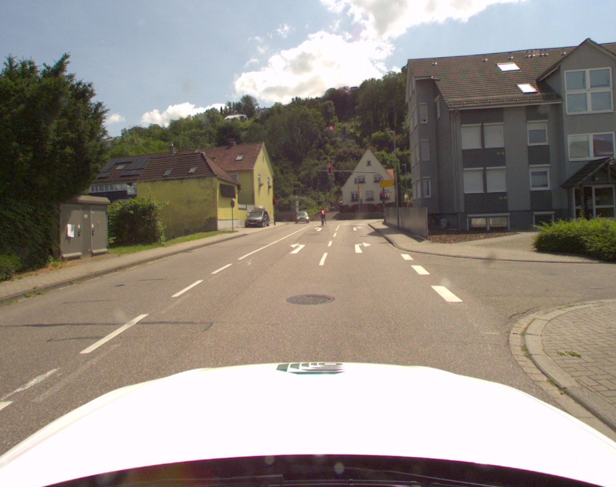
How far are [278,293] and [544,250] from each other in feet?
32.6

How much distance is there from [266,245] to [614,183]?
19715 millimetres

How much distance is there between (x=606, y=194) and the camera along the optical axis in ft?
78.5

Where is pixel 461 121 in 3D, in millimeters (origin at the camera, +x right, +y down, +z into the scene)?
(9244, -7258, 23879)

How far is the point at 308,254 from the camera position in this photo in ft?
47.7

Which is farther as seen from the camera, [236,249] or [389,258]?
[236,249]

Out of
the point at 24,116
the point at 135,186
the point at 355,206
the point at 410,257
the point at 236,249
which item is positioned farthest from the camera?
the point at 355,206

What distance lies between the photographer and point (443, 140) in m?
26.1

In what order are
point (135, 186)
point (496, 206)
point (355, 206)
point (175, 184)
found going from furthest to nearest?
point (355, 206) > point (135, 186) > point (175, 184) > point (496, 206)

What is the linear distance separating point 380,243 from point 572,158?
13.3m

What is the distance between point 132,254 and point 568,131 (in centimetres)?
2368

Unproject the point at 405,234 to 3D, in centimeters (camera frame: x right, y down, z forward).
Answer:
(522, -50, 2180)

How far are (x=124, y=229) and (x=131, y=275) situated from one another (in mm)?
9065

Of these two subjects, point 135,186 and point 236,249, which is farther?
point 135,186

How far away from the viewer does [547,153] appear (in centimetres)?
2336

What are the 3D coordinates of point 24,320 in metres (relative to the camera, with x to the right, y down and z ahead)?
(-4.59, 1.21, 6.62)

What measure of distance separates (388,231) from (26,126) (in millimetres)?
19809

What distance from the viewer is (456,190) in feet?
79.5

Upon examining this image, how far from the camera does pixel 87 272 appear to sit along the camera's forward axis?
11.3m

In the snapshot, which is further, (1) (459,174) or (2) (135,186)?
(2) (135,186)

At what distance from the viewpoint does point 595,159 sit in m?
22.5

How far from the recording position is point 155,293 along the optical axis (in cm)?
820

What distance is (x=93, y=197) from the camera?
15068 mm
